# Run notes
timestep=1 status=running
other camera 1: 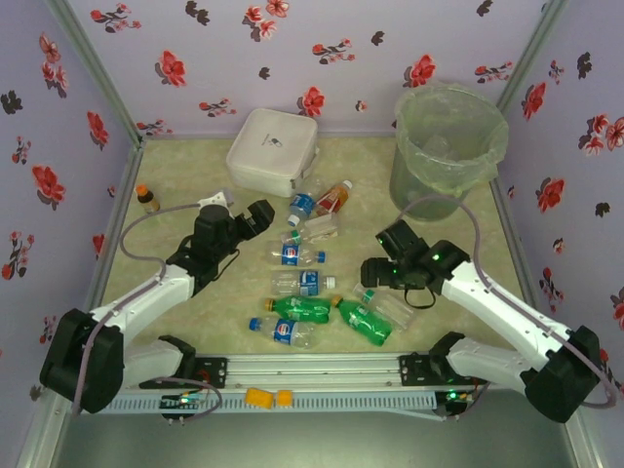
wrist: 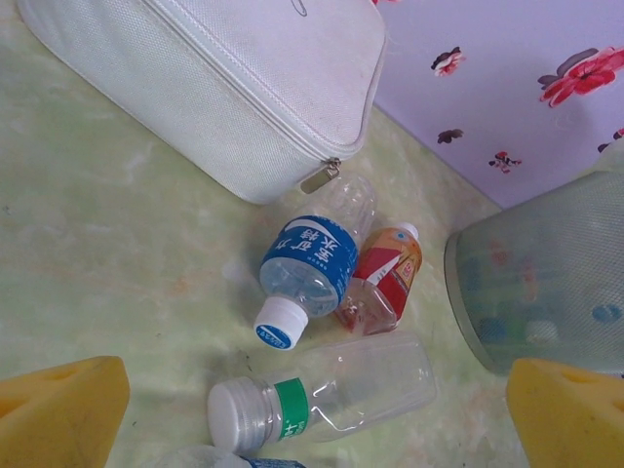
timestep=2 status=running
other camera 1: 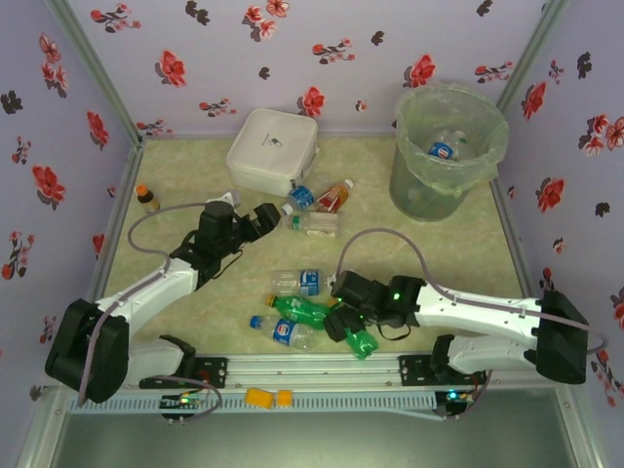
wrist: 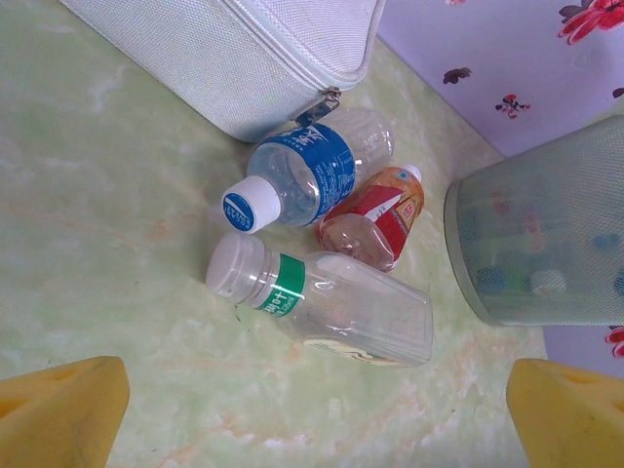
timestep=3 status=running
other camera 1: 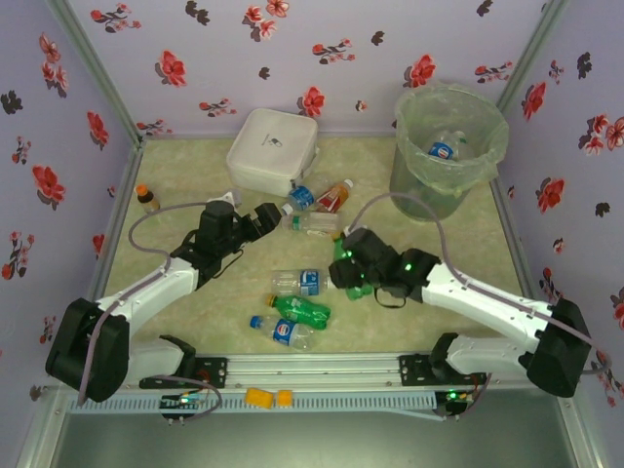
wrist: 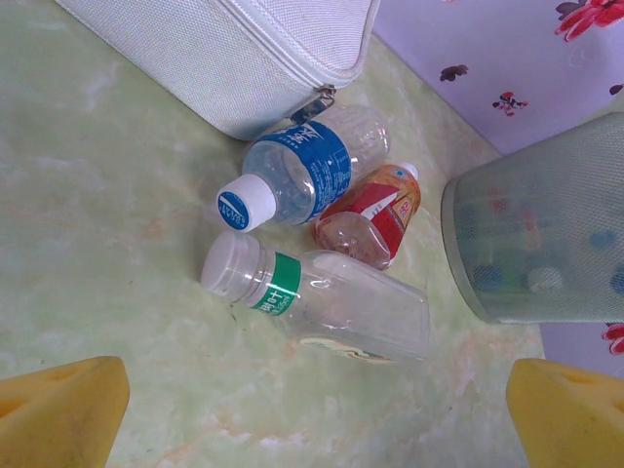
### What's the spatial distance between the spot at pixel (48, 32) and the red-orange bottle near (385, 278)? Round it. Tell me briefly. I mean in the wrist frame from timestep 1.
11 inches or so.

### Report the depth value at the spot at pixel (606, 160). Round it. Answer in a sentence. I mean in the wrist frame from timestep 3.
I'd say 14 inches.

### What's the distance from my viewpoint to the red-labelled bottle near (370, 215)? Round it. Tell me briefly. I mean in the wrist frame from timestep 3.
About 11 inches.

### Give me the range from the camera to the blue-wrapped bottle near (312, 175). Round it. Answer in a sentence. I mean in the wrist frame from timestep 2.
I'd say 9 inches.

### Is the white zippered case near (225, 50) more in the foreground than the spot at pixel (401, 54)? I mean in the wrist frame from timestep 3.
Yes.

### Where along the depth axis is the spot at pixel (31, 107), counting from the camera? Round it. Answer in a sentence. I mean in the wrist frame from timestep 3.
It's roughly 8 inches from the lens.

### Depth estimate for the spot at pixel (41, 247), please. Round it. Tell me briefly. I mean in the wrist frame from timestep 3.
Roughly 7 inches.

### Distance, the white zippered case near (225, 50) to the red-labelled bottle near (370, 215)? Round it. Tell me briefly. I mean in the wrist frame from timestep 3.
roughly 6 inches

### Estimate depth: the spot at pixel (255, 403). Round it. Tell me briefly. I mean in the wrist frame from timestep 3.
About 9 inches from the camera.

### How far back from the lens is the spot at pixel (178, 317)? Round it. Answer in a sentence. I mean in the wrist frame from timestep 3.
I'd say 9 inches.

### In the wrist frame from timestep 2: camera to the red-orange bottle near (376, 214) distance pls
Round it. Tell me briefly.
11 inches or so.

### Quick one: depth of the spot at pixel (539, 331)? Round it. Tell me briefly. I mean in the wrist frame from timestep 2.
About 25 inches from the camera.

